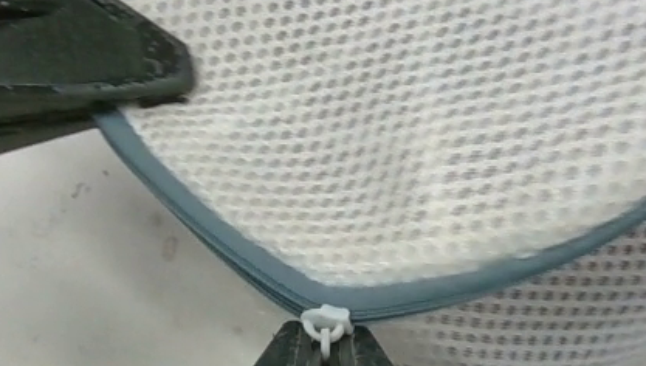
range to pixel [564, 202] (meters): 0.135
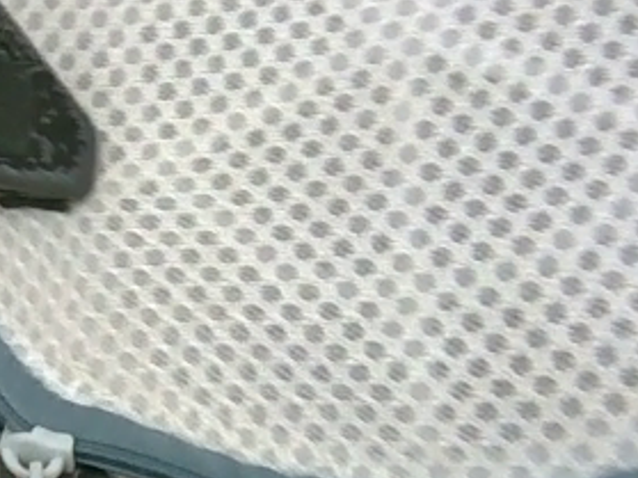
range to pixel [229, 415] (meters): 0.130
